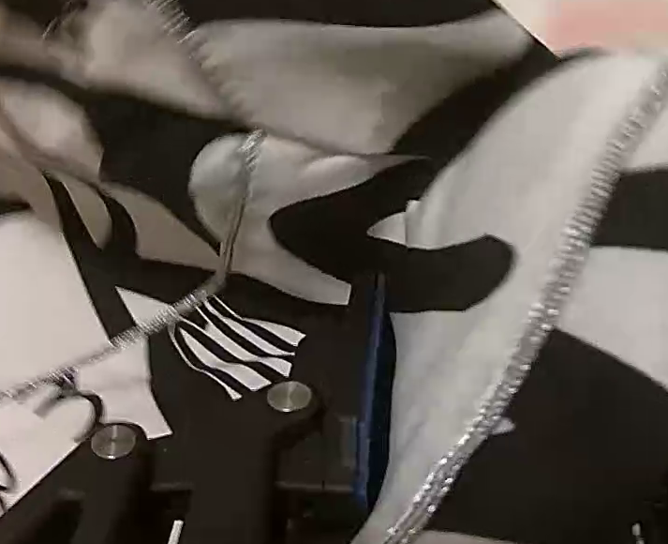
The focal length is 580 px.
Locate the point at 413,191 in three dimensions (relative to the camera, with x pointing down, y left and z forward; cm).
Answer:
(-1.7, -1.7, 12.0)

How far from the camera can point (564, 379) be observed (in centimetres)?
7.6

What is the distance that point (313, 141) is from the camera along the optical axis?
119mm

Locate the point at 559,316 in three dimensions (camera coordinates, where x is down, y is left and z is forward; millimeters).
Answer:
(7, -32, 80)

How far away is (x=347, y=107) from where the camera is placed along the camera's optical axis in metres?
0.12

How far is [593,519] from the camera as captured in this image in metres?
0.07

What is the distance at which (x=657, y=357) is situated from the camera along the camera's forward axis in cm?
7.3

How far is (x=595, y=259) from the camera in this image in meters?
0.08

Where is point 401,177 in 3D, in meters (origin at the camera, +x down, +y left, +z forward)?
(-0.020, -0.014, 0.119)

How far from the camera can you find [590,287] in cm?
8.0

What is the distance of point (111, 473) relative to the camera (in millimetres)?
74

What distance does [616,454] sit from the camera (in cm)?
7.0
